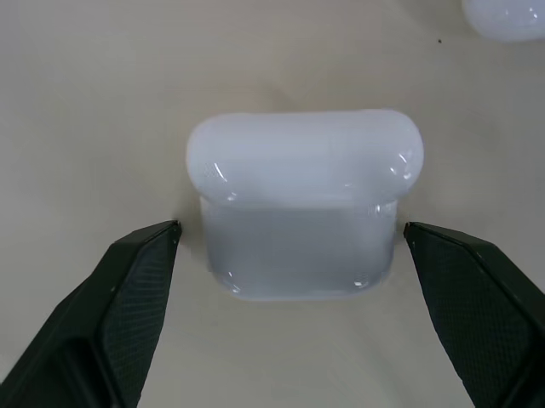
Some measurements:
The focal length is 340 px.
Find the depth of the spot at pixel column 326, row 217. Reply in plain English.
In this image, the depth of the spot at pixel column 326, row 217 is roughly 3.1 inches.
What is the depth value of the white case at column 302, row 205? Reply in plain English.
Relative to the camera, the white case at column 302, row 205 sits at a depth of 3.0 inches.
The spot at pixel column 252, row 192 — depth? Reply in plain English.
The camera's distance to the spot at pixel column 252, row 192 comes out to 2.9 inches.
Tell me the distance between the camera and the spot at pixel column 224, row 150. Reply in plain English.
From the viewpoint of this photo, the spot at pixel column 224, row 150 is 2.7 inches away.
